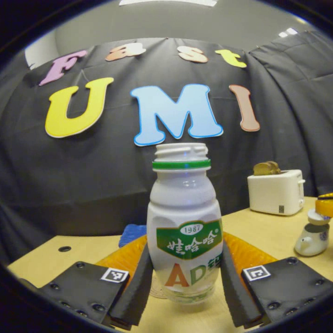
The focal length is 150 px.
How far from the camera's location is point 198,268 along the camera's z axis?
0.080 meters

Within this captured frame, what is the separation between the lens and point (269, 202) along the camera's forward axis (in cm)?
36.8

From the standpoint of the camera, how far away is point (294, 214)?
0.943 ft

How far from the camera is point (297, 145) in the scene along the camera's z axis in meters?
0.519

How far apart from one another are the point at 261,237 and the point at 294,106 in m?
0.724

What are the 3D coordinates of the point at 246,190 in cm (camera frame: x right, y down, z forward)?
(32.6, 11.1, 53.7)

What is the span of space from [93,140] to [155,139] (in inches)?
9.03

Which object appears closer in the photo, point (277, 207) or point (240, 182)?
point (277, 207)

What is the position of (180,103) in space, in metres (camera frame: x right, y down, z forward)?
(0.048, -0.284, 0.536)

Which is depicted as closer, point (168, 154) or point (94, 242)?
point (168, 154)

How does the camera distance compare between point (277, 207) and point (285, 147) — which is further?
point (285, 147)

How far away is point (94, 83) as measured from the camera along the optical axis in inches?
19.99

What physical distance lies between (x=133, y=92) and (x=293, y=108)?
2.534ft

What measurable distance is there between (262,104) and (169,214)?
80.6 centimetres

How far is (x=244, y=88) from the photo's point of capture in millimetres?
573

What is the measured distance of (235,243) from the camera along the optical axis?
0.099 metres

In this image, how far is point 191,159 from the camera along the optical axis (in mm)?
87

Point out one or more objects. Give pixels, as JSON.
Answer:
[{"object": "lid", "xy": [318, 218]}, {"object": "white water bottle", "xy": [185, 199]}]
